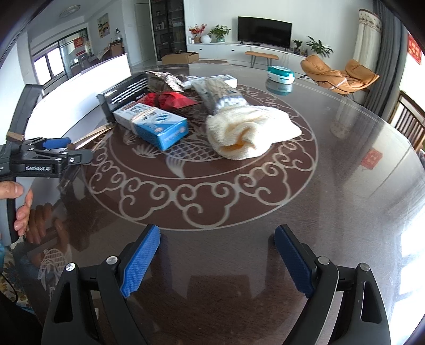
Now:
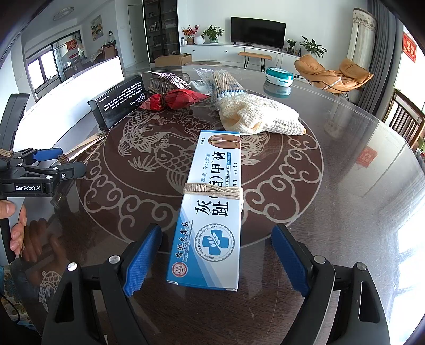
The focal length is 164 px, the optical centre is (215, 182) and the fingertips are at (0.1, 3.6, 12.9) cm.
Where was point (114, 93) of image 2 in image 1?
[120, 88]
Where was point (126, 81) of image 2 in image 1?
[132, 77]
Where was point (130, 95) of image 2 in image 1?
[136, 90]
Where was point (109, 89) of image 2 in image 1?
[116, 84]
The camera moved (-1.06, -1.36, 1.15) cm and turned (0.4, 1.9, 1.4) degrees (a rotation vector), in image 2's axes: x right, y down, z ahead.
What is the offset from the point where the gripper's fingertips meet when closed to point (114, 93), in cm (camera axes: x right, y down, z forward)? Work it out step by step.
Same point in image 1: (120, 88)
Lens distortion: too large to triangulate
Depth ≈ 18.9 cm
Right of the camera ≈ -15.5 cm
Down from the camera ≈ -13.6 cm
Offset = (right, down, depth) − fingertips = (-15.5, -13.6, 18.9) − (0.1, 3.6, 12.9) = (-15.6, -17.2, 6.0) cm
Between the fingers? no
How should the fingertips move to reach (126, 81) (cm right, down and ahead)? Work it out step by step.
Same point in image 1: (132, 77)
Lens distortion: too large to triangulate
Depth ≈ 20.3 cm
Right of the camera ≈ -14.7 cm
Down from the camera ≈ -16.6 cm
Offset = (right, down, depth) − fingertips = (-14.7, -16.6, 20.3) − (0.1, 3.6, 12.9) = (-14.8, -20.2, 7.4) cm
Between the fingers? no
